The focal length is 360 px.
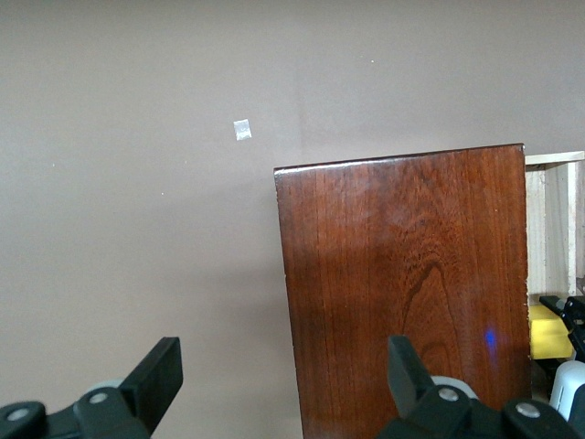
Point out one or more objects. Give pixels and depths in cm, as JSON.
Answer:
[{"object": "block", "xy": [548, 331], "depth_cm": 42.6}, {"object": "box", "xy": [402, 294], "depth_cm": 37.5}]

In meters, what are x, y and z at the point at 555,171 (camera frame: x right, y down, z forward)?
(0.319, -0.064, 0.430)

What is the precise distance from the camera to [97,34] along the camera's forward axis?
1.823 ft

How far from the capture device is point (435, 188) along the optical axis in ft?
1.189

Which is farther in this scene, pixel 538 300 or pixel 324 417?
pixel 538 300

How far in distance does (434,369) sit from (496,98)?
0.428 meters

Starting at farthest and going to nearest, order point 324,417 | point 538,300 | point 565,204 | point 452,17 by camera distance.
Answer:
point 452,17 → point 538,300 → point 565,204 → point 324,417

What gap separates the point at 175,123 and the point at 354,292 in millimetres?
397

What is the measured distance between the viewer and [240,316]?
0.601 metres

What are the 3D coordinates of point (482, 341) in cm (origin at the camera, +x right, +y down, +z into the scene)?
(20.2, 12.8, 38.0)

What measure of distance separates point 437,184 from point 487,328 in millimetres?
166

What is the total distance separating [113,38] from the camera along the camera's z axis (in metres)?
0.556

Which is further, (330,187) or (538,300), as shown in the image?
(538,300)

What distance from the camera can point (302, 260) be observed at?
0.373m

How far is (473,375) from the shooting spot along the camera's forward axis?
0.385 m

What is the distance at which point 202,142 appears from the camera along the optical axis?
57.1 centimetres

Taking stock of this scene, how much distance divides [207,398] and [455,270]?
0.481 meters

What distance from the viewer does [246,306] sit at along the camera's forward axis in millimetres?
599
